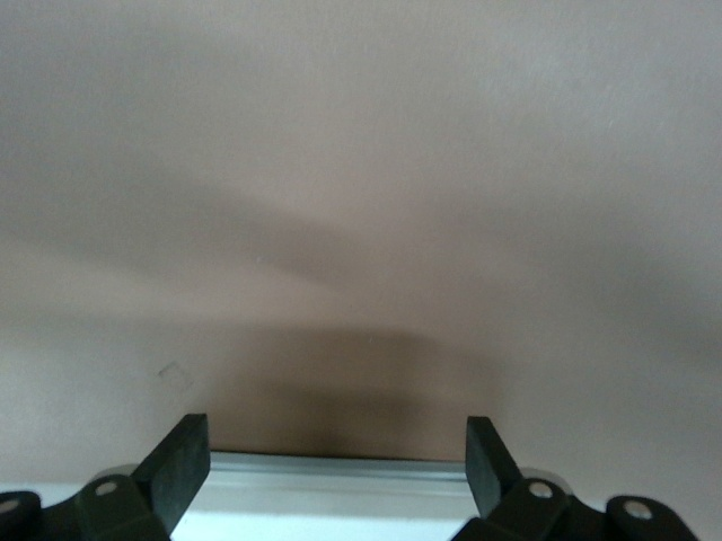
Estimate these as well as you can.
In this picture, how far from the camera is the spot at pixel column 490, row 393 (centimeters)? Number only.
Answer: 33.1
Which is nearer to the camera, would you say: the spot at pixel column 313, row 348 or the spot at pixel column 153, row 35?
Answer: spot at pixel column 153, row 35
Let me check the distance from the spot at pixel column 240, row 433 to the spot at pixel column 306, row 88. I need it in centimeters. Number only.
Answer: 26.7
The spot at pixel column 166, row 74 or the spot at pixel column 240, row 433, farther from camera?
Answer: spot at pixel column 240, row 433
